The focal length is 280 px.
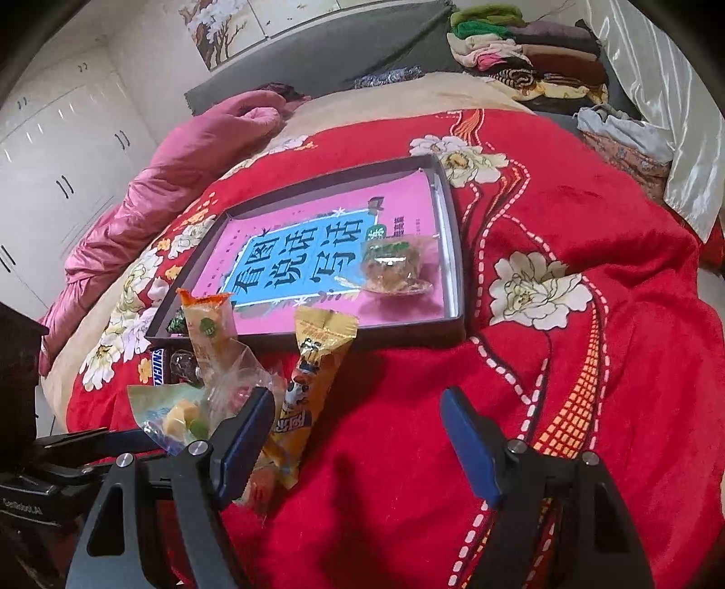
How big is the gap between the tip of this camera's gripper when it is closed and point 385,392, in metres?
0.030

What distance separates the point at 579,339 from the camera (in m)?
0.126

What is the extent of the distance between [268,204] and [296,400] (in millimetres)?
302

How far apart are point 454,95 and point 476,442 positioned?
0.933 meters

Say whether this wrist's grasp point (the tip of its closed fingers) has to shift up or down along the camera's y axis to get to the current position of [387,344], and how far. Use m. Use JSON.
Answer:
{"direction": "up", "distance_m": 0.021}

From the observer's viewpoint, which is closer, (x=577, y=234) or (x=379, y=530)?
(x=379, y=530)

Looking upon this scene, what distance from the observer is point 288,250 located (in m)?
0.277

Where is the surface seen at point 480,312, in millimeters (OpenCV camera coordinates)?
(84, -3, 181)

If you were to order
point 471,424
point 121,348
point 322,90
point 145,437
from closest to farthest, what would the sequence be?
point 471,424 → point 145,437 → point 121,348 → point 322,90

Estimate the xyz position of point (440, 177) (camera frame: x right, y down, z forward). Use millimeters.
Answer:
(82, -141, 249)

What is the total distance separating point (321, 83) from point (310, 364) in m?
2.084

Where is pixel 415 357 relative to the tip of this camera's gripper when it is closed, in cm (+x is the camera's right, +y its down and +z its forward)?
(3.0, -1.4, 2.3)

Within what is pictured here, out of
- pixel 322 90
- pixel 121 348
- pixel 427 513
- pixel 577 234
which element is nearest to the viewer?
pixel 427 513

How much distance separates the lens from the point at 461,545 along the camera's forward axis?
0.306 feet

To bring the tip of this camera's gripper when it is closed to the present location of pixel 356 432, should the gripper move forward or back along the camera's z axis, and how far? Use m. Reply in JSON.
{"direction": "forward", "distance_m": 0.021}

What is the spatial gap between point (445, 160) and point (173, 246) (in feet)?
1.442

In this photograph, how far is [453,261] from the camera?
7.34 inches

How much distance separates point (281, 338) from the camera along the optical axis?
17.1 cm

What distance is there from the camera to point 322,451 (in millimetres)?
150

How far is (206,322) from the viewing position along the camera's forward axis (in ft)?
0.494

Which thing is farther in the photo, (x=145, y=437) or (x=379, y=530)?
(x=145, y=437)

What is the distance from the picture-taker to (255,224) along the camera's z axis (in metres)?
0.345

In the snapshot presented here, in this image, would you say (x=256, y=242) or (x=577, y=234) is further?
(x=256, y=242)

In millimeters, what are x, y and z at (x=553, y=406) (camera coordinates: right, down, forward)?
(102, 47, 115)

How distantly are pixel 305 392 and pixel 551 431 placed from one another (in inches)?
5.15

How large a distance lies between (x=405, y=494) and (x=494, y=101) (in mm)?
832

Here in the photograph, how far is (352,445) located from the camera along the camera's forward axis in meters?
0.146
